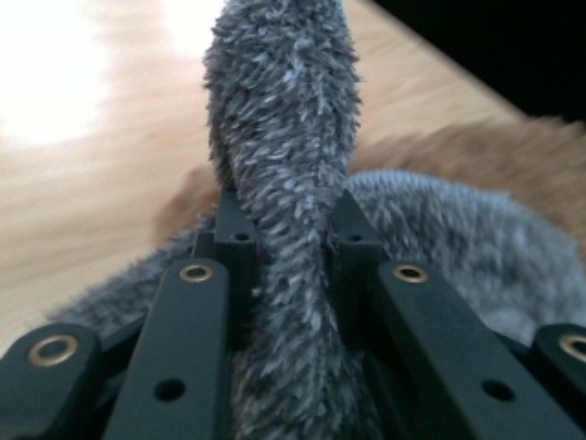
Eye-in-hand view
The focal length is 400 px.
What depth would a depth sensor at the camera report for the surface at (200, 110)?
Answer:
The surface at (200, 110) is at a depth of 31 cm.
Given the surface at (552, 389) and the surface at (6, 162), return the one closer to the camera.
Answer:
Of the surface at (552, 389) and the surface at (6, 162), the shallower in depth is the surface at (552, 389).
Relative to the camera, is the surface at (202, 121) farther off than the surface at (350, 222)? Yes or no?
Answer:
Yes.
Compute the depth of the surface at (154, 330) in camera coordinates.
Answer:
From where the picture was taken, the surface at (154, 330) is about 6 cm away.
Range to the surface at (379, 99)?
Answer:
The distance between the camera and the surface at (379, 99) comes out to 43 cm.
